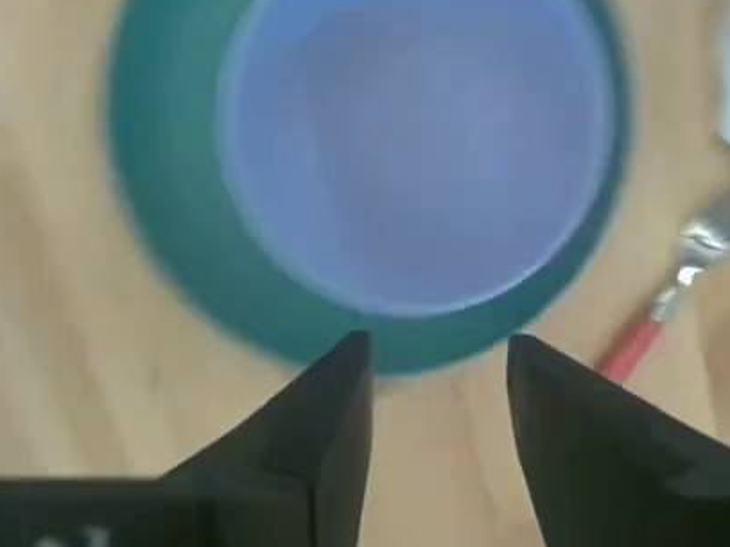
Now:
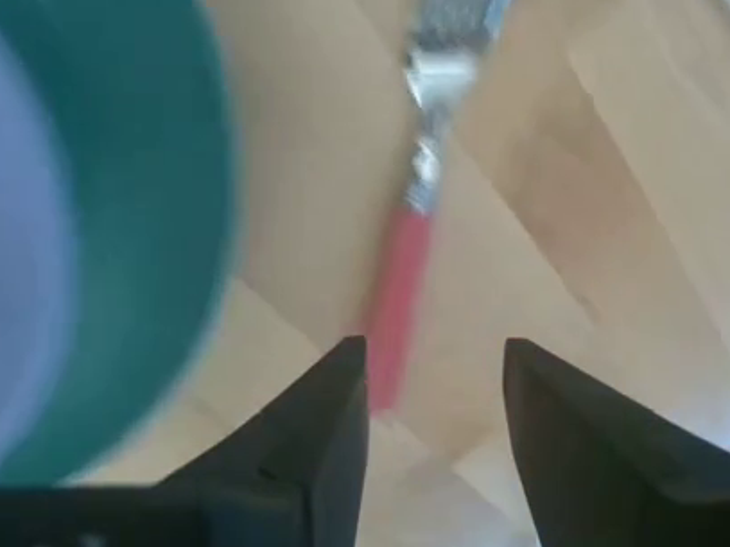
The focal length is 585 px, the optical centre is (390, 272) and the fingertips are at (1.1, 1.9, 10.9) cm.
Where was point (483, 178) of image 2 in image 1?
[694, 323]
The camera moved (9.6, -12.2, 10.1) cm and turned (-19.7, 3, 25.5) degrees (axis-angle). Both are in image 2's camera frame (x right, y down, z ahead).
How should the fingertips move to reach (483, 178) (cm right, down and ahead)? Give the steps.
Same point in image 1: (694, 323)
Lens distortion: small
Corrected for the turn = (694, 323) rotated by (19.7, -3, -25.5) degrees = (623, -12)
Parallax in y = -12 - 178 = -190 px
Pixels from centre = -12 - 272 = -284 px
Depth = (focal length * move down - pixels from centre * move ahead) / parallax = (585 * (-12.2) - (-284) * 10.1) / (-190) = (-7137 - (-2868.4)) / (-190) = -4268.6 / (-190) = 22.5 cm
Right of the camera = (x - centre x) * depth / focal length = (483 - 390) * 22.5 / 585 = 3.6 cm
Down from the camera = (y - centre y) * depth / focal length = (178 - 272) * 22.5 / 585 = -3.6 cm
From the fingertips = (right, down, depth) - fingertips = (3.6, -3.6, 22.5) - (1.1, 1.9, 10.9) = (2.5, -5.5, 11.6) cm
Between the fingers? no
